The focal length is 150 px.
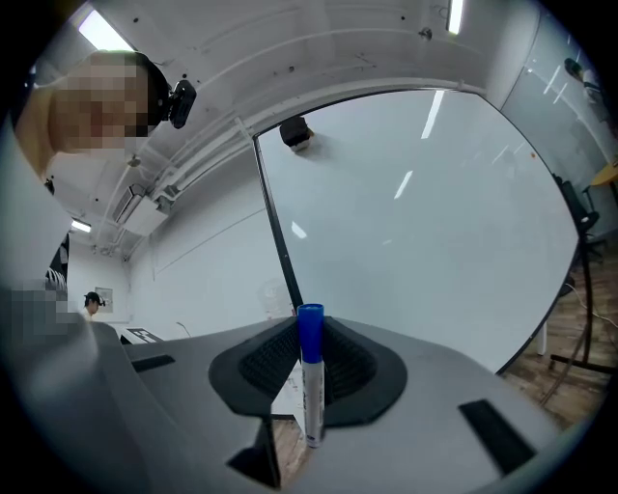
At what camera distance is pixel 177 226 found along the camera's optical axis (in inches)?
74.93

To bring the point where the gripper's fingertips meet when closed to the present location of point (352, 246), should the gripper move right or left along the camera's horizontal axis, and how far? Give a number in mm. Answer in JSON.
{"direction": "right", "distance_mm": 83}

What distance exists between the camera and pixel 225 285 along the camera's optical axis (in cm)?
139.4

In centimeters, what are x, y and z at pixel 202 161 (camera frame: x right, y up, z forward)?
(-135.3, 104.2, 141.1)

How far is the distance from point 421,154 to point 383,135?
108mm

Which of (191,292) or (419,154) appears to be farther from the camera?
(191,292)

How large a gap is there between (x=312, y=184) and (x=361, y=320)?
0.948 feet

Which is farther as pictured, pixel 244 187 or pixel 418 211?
pixel 244 187

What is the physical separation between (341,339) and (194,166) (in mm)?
2241

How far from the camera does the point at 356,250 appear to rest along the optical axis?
0.253 m

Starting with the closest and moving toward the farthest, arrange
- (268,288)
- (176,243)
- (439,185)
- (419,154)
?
(439,185) → (419,154) → (268,288) → (176,243)

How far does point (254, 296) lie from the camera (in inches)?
50.63

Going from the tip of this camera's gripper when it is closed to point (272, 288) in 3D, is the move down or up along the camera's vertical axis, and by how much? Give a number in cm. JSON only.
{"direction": "down", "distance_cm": 27.6}

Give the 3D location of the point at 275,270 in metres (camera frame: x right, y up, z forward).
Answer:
(-0.326, -0.235, 1.307)

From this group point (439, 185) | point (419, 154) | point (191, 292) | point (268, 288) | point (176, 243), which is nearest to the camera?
point (439, 185)

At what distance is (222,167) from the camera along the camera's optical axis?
1.897m

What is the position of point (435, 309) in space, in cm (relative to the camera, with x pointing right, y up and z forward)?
(21.3, -11.1, 19.3)

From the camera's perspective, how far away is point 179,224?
74.81 inches

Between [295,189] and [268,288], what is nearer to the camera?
[295,189]

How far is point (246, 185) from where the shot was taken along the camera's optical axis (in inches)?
65.77

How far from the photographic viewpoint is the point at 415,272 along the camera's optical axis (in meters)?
0.218

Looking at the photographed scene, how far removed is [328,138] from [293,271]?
1.158ft

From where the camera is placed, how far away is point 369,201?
0.269 m

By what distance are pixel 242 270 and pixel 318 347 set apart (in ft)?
4.850

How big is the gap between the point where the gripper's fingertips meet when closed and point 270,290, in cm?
101.9

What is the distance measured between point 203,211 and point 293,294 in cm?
221.8

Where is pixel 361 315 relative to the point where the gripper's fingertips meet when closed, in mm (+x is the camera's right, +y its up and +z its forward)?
(92, -67, 118)
